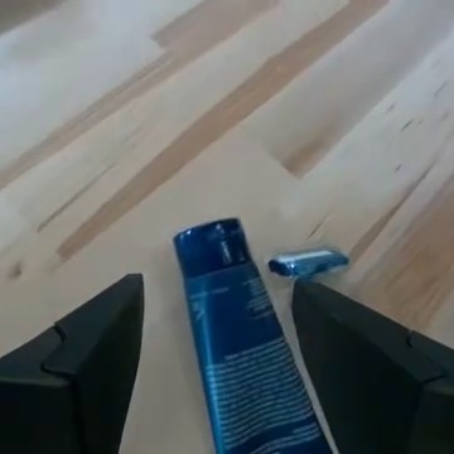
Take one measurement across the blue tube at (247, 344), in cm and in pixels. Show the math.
Physical size ≈ 3.4 cm
Edge pixels: (200, 364), (283, 331)
Apparent size = √((283 - 200)² + (364 - 331)²) = 89 px
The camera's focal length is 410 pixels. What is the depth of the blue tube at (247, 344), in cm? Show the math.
Depth = focal length × physical size / apparent size = 410 × 3.4 / 89 = 15.7 cm
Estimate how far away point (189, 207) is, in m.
0.190
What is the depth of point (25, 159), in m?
0.185
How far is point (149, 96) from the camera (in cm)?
21.0
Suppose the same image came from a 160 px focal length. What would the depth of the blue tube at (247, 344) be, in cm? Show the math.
Depth = focal length × physical size / apparent size = 160 × 3.4 / 89 = 6.1 cm
